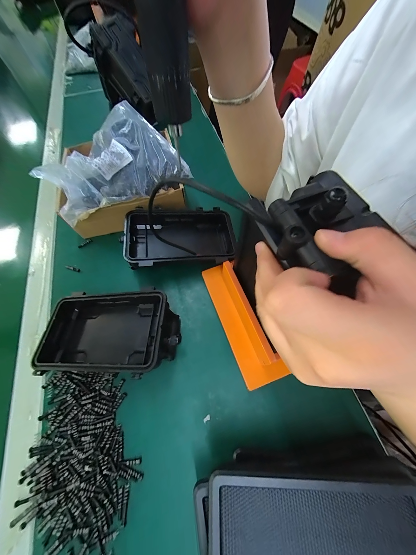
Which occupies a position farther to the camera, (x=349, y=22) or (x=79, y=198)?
(x=349, y=22)

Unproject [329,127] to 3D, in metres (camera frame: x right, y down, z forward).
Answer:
(0.130, -0.161, 0.206)

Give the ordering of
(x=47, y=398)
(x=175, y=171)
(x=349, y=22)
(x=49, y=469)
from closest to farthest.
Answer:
1. (x=49, y=469)
2. (x=47, y=398)
3. (x=175, y=171)
4. (x=349, y=22)

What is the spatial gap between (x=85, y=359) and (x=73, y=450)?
0.322 feet

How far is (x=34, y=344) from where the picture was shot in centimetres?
28.2

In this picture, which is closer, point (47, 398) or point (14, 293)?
point (47, 398)

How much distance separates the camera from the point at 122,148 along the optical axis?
0.294 metres

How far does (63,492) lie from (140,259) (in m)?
0.274

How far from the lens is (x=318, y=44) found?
77.1 cm

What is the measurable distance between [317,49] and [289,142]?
0.992 m

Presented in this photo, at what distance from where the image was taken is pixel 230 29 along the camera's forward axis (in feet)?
0.458

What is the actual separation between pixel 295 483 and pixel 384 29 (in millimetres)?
368

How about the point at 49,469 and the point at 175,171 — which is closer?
the point at 49,469

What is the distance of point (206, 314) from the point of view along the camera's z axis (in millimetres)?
295

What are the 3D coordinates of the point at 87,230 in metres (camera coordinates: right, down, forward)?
(-0.218, -0.085, 0.347)

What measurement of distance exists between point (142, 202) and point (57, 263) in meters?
0.186

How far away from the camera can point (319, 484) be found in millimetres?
148

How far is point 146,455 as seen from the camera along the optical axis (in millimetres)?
224

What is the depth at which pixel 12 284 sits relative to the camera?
1.040 metres

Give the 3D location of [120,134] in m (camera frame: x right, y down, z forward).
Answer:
(-0.143, -0.233, 0.312)

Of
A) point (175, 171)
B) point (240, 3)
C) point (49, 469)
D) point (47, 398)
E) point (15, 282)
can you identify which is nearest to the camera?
point (240, 3)

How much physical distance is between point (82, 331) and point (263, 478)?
0.900 feet

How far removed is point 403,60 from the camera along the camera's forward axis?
0.146 meters
